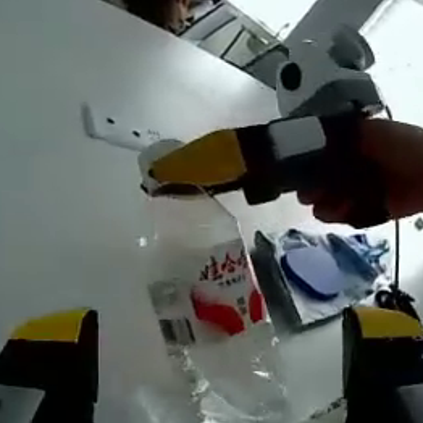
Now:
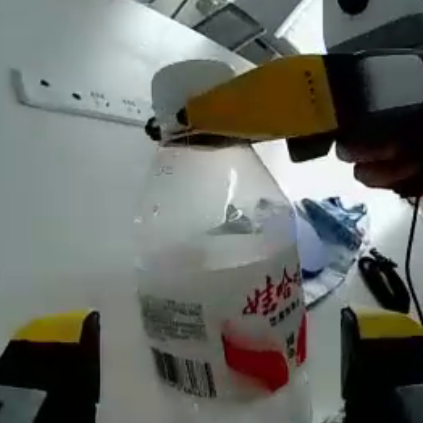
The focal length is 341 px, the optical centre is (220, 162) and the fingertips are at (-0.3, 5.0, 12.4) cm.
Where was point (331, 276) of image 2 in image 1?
[344, 301]
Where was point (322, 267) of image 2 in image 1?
[336, 292]
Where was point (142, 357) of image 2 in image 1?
[154, 330]
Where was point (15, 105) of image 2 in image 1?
[83, 138]
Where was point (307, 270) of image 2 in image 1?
[320, 292]
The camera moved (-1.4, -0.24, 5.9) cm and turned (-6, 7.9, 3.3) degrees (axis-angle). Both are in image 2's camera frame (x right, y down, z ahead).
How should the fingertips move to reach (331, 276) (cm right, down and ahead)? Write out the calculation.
Same point in image 1: (344, 301)
Lens distortion: too large to triangulate
Estimated depth ≈ 33.7 cm
Right of the camera ≈ 11.9 cm
Down from the camera ≈ 12.3 cm
From the fingertips = (right, down, depth) - fingertips = (11.9, 12.3, 33.7) - (-0.3, 5.0, 12.4) = (12.2, 7.3, 21.3) cm
Between the fingers? no
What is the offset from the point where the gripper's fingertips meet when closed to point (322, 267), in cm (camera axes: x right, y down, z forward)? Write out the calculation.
Same point in image 1: (336, 292)
Lens distortion: too large to triangulate
Estimated depth ≈ 33.4 cm
Right of the camera ≈ 10.6 cm
Down from the camera ≈ 11.0 cm
From the fingertips = (right, down, depth) - fingertips = (10.6, 11.0, 33.4) - (-0.3, 5.0, 12.4) = (10.9, 6.0, 21.0) cm
Between the fingers? no
